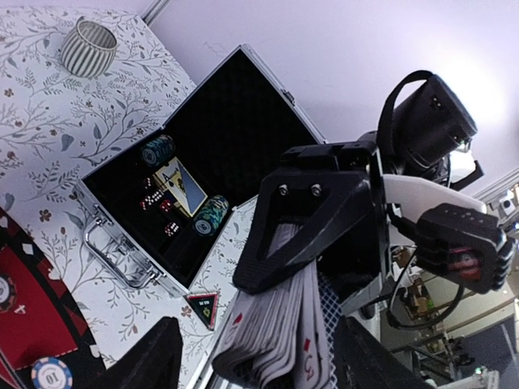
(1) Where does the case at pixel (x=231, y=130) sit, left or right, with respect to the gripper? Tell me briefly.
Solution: The answer is left.
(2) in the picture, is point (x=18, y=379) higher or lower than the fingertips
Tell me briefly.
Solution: In the picture, point (x=18, y=379) appears lower than the fingertips.
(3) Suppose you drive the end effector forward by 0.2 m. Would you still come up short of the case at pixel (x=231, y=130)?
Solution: Yes
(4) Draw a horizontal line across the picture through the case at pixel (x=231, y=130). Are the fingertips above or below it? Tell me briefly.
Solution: The fingertips appear below the case at pixel (x=231, y=130) in the picture.
